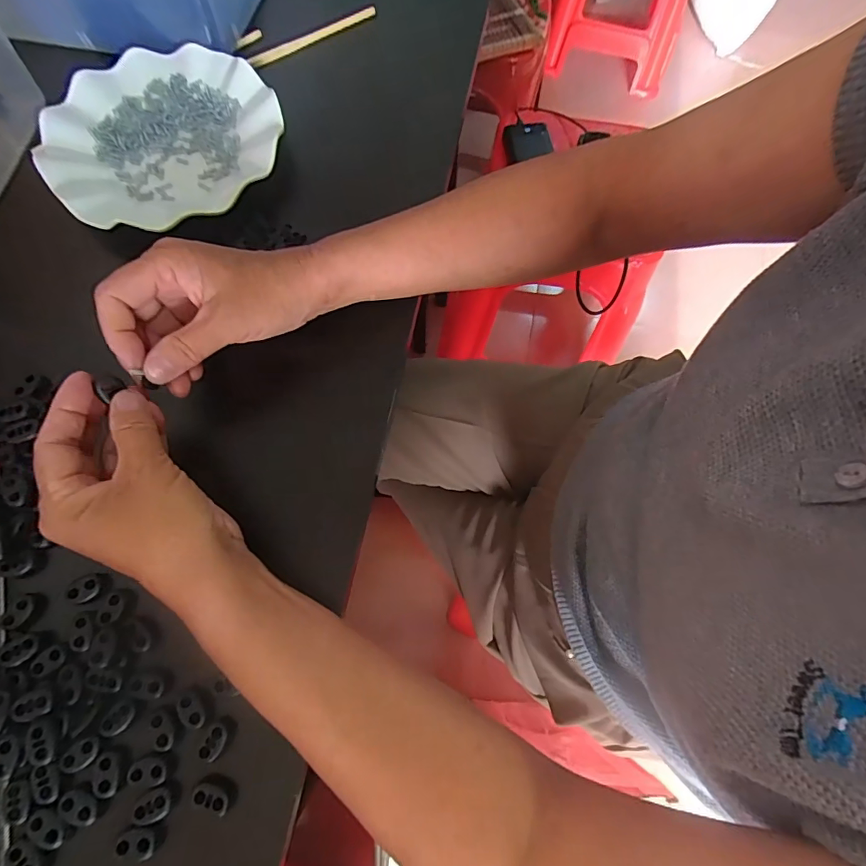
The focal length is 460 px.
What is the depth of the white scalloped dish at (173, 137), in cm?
37.7
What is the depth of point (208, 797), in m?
0.242
